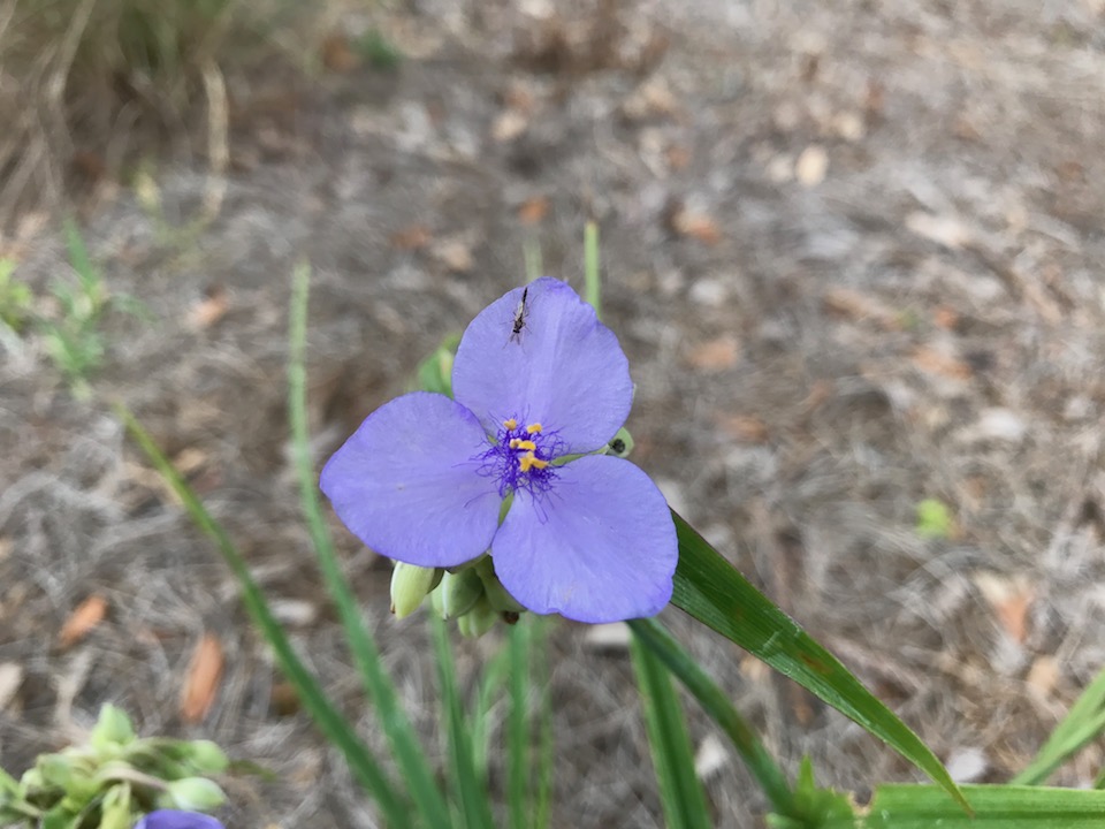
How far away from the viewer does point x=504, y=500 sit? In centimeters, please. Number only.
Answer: 11.2
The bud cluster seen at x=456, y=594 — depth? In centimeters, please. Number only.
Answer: 11.3
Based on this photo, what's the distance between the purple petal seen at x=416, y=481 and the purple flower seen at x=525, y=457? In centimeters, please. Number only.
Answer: 1.3
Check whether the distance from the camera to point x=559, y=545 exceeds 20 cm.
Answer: Nope
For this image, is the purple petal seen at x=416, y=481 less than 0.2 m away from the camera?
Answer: Yep
